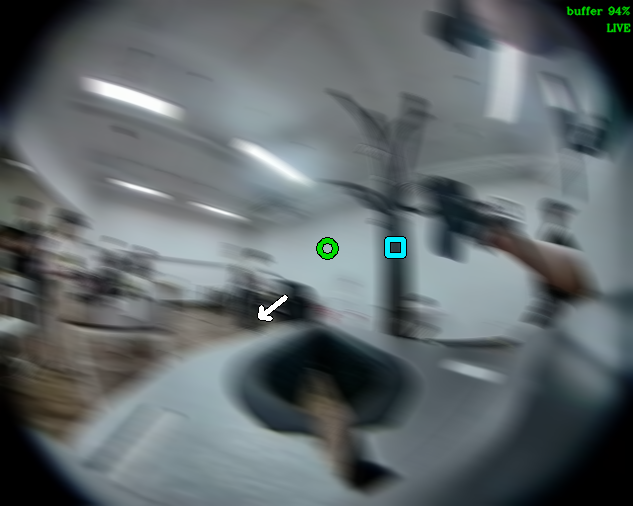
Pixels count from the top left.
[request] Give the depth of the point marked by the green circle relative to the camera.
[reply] About 11.4 feet
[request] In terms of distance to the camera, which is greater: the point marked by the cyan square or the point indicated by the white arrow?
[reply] The point indicated by the white arrow
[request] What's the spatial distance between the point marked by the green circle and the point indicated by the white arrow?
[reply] About 8.0 feet
